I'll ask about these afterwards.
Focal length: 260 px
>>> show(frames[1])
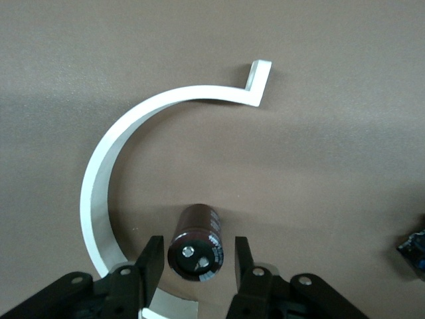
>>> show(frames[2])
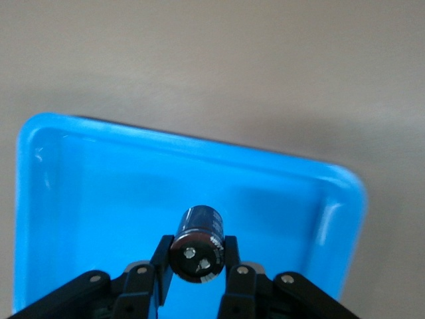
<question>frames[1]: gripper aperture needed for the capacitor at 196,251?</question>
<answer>About 1.1 inches</answer>
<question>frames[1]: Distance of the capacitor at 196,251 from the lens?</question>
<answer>About 5.3 inches</answer>
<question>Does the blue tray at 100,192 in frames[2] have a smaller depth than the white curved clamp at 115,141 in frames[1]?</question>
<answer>No</answer>
